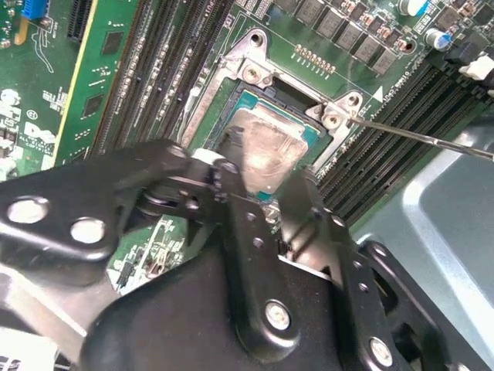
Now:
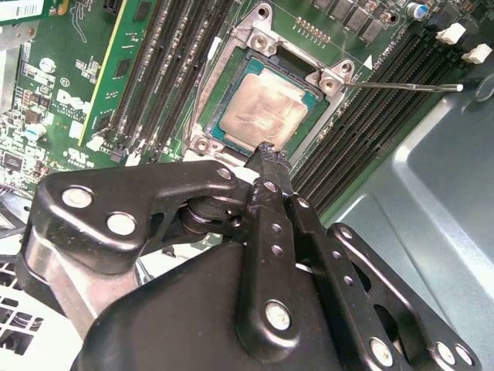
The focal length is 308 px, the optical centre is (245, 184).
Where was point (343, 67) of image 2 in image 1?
[350, 100]
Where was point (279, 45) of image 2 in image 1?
[275, 76]
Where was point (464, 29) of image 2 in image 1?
[493, 63]
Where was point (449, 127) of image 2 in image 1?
[469, 168]
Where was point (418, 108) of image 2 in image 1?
hidden
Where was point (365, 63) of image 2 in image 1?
[375, 95]
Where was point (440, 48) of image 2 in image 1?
[464, 83]
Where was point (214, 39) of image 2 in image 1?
[199, 70]
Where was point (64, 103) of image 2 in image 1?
[33, 136]
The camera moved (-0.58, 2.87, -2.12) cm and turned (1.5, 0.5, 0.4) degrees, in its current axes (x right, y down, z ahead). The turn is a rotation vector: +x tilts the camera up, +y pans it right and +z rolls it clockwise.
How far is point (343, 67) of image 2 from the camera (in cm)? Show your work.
Match in image 1: (350, 100)
Lens distortion: small
With the camera's turn undone = (350, 100) rotated by (-1.5, -0.5, -0.4) degrees = (346, 108)
Parallax in y = 108 - 67 = 41 px
Pixels from centre = 108 - 184 = -76 px
Depth = (focal length × move down - pixels from centre × move ahead) / parallax = (308 × 2.87 - (-76) × (-2.12)) / 41 = (883.96 - 161.12) / 41 = 722.84 / 41 = 17.6 cm
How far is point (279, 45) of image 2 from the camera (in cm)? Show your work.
Match in image 1: (275, 76)
Lens distortion: small
With the camera's turn undone = (275, 76) rotated by (-1.5, -0.5, -0.4) degrees = (271, 85)
Parallax in y = 85 - 45 = 40 px
Pixels from centre = 85 - 184 = -99 px
Depth = (focal length × move down - pixels from centre × move ahead) / parallax = (308 × 2.87 - (-99) × (-2.12)) / 40 = (883.96 - 209.88) / 40 = 674.08 / 40 = 16.9 cm
